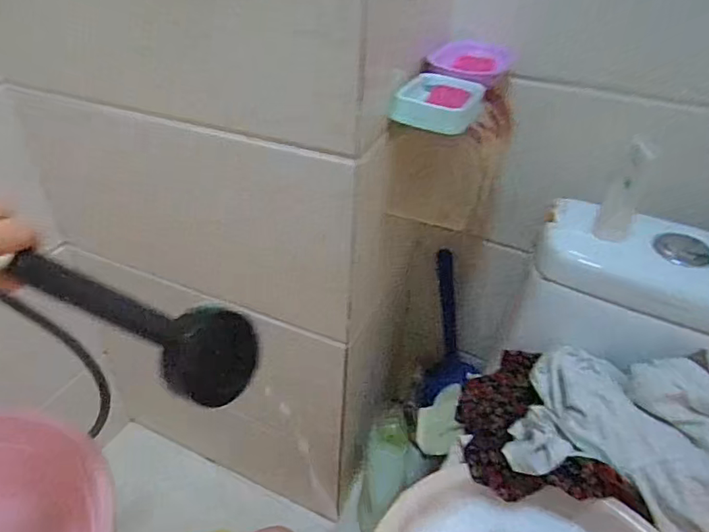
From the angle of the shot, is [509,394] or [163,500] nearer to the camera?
[509,394]

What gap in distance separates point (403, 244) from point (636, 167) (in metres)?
0.435

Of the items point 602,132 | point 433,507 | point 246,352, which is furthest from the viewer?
point 602,132

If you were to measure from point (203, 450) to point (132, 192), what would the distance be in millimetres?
609

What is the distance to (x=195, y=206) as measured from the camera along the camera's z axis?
932mm

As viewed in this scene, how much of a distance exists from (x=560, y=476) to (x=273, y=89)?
2.405 ft

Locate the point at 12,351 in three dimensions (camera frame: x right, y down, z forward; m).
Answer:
(-0.602, 0.151, 0.854)

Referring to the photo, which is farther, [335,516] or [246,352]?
[335,516]

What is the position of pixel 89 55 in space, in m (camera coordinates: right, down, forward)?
(-0.420, -0.333, 0.788)

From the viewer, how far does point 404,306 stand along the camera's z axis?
116.3 centimetres

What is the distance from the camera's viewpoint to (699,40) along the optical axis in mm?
855

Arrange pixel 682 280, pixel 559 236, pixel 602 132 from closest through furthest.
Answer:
pixel 682 280, pixel 559 236, pixel 602 132

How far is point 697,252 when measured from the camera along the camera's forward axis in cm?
73.9

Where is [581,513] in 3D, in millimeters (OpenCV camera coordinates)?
(261, 287, 618)

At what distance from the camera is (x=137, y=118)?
853mm

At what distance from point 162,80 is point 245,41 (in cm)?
15.4

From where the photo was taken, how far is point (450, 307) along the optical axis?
107.4cm

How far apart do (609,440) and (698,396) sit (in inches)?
4.34

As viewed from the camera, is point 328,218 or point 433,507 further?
point 328,218

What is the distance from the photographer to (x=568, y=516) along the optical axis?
62.7 cm

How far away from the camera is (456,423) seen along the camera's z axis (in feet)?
2.614

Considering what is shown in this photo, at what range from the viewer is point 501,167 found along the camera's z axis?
70.0 centimetres

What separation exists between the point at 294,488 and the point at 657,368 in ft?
2.605
